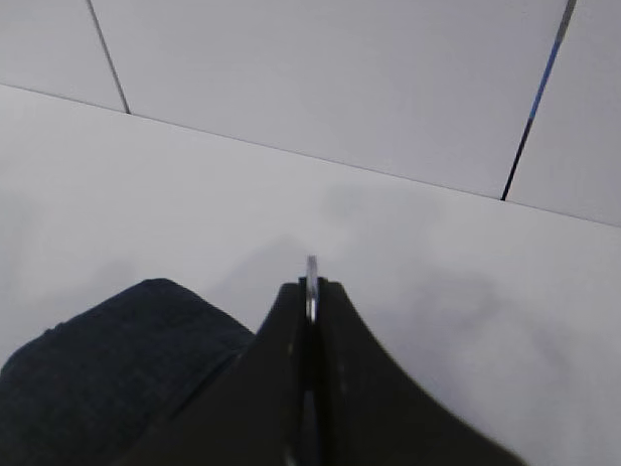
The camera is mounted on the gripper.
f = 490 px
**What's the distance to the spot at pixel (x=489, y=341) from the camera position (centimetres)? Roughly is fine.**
Around 35 centimetres.

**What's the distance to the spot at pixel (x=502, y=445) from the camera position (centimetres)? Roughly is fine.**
Around 31 centimetres.

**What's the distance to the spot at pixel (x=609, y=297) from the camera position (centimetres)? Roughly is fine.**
Around 37 centimetres.

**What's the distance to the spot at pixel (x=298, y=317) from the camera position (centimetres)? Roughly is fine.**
Around 10 centimetres.

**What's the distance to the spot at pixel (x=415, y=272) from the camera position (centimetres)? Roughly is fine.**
Around 39 centimetres.

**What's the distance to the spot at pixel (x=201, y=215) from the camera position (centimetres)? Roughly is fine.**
Around 44 centimetres.

